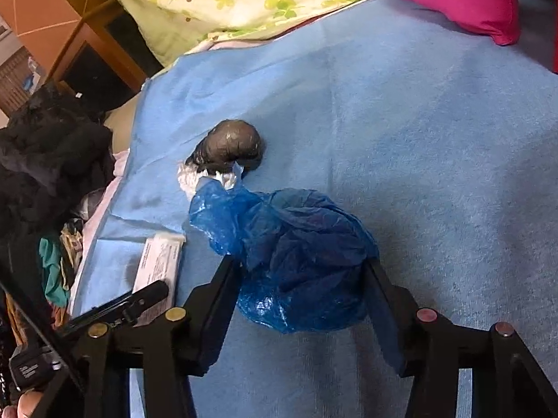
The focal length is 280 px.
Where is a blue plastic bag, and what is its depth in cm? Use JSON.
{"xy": [301, 251], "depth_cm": 10.8}
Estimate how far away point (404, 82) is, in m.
0.26
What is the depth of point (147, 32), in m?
0.82
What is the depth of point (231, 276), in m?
0.10
